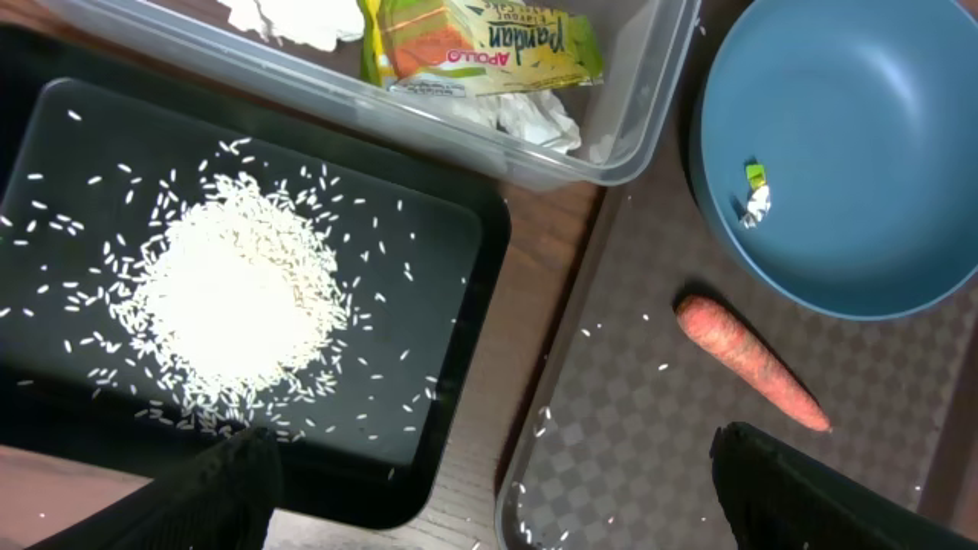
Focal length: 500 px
Does a rightward nudge carry the black tray located at (x=155, y=124) away from the centre or toward the centre of the image?
Answer: Toward the centre
If the gripper was sweeping leftward in the camera view to line up with the carrot and stopped now, which describes its error, stopped short or overshot?
Answer: Overshot
Which side border of the image, right or left, has more space between it and the carrot?
Answer: Left
